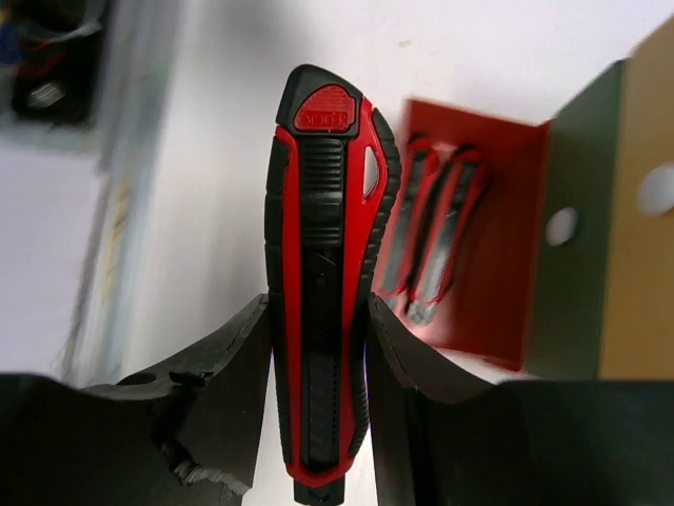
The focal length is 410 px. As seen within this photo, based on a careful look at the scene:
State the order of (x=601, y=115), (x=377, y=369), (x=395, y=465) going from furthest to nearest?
1. (x=601, y=115)
2. (x=377, y=369)
3. (x=395, y=465)

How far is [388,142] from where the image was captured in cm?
12.2

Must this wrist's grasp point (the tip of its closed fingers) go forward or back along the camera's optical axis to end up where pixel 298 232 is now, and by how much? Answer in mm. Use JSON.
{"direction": "back", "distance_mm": 27}

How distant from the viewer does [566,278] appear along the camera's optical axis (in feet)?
0.780

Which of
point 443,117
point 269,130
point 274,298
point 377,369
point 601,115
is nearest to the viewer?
point 377,369

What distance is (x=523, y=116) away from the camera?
38.0 cm

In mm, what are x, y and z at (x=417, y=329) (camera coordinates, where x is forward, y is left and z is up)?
(345, -67, -58)

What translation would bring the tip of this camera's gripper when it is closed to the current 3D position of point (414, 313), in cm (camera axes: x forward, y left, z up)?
(19.3, -7.0, -2.8)

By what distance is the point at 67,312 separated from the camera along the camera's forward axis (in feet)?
1.071

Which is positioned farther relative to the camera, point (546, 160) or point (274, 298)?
point (546, 160)

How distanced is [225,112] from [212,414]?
0.341m

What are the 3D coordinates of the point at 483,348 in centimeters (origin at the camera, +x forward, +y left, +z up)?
(33.9, -12.1, -7.3)

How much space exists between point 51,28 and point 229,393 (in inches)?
15.75

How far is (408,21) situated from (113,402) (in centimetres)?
43.0

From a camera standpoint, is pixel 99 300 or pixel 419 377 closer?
pixel 419 377

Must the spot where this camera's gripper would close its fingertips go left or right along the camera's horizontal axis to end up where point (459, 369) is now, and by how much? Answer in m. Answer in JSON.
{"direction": "right", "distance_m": 0.031}

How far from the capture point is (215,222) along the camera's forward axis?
0.349 meters

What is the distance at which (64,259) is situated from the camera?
332 millimetres

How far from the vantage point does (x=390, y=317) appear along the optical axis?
0.120 m

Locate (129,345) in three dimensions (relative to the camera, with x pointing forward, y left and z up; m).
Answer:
(0.330, 0.168, -0.069)

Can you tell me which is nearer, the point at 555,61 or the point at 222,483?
the point at 222,483

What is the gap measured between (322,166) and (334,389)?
0.238ft

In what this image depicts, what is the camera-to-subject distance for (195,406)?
0.063 m

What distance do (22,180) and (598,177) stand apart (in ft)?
1.388

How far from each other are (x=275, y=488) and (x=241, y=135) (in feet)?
0.962

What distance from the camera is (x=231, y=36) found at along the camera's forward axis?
376 mm

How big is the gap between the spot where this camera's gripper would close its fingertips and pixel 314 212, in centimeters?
4.2
